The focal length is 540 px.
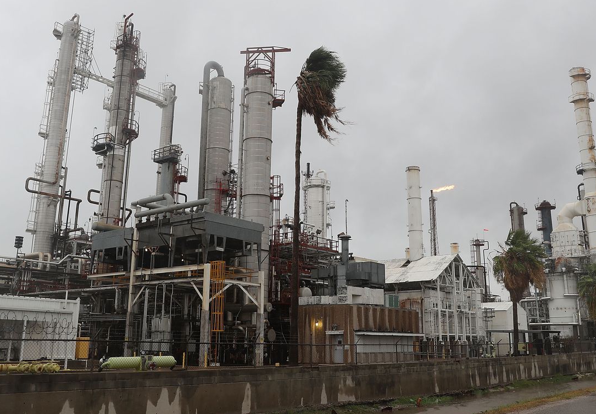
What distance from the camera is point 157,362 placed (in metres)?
19.8

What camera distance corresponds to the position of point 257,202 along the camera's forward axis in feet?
127

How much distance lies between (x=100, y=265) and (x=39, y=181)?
14596mm

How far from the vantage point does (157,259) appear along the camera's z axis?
3834cm

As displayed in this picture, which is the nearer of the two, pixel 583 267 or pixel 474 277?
pixel 474 277

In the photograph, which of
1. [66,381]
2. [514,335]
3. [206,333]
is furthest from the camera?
[514,335]

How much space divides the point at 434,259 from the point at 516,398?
21.8m

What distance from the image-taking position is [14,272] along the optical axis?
49.1 meters

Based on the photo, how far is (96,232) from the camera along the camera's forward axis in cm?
5096

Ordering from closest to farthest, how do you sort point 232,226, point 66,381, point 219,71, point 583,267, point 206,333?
point 66,381
point 206,333
point 232,226
point 219,71
point 583,267

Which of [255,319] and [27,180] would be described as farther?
[27,180]

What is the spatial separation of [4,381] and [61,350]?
41.1 feet

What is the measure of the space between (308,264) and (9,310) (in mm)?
24646

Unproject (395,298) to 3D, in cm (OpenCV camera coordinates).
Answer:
(792, 743, 4315)

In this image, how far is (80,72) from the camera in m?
62.4

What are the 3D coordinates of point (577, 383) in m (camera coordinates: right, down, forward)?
(21.37, 13.50, 40.29)

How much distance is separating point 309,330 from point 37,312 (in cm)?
1635

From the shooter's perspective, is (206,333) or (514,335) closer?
(206,333)

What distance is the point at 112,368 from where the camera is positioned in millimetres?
18837

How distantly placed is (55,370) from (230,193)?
1235 inches

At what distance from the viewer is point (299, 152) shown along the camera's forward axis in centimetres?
2656

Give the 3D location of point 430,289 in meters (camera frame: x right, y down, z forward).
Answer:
(11.97, 7.42, 47.88)

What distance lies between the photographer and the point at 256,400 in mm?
21185
